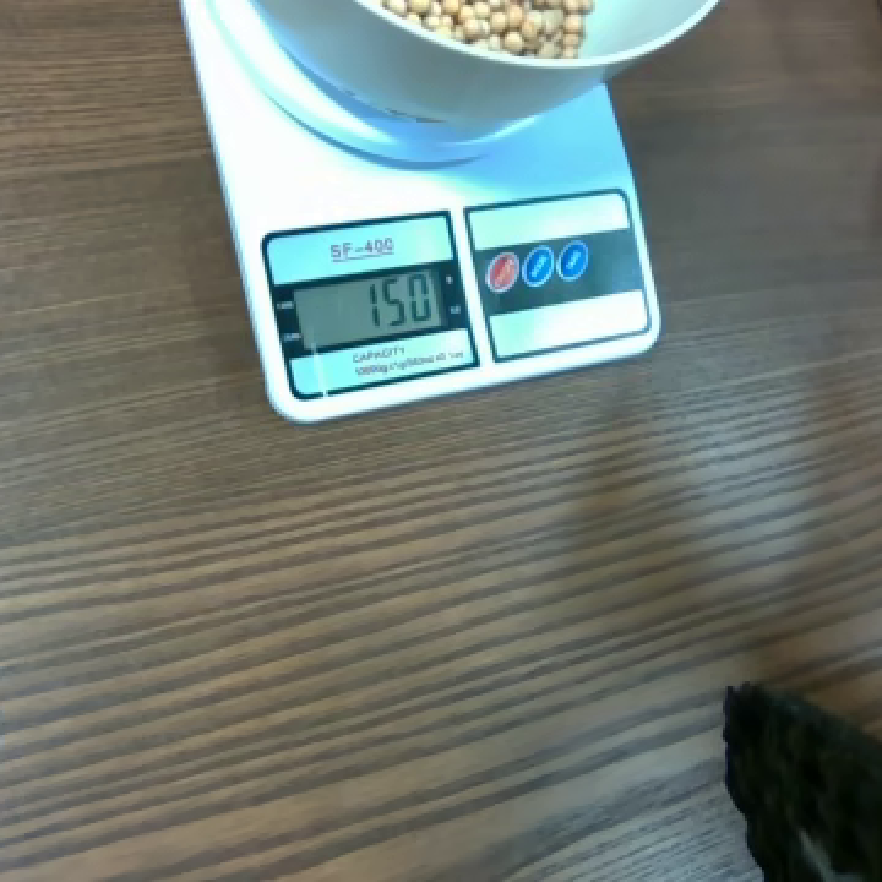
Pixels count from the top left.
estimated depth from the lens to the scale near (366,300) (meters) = 0.27
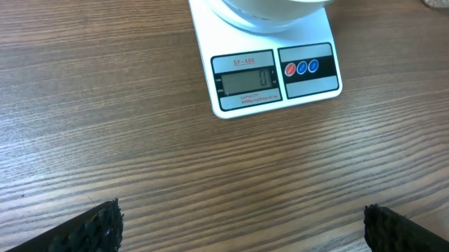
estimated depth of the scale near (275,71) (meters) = 0.28
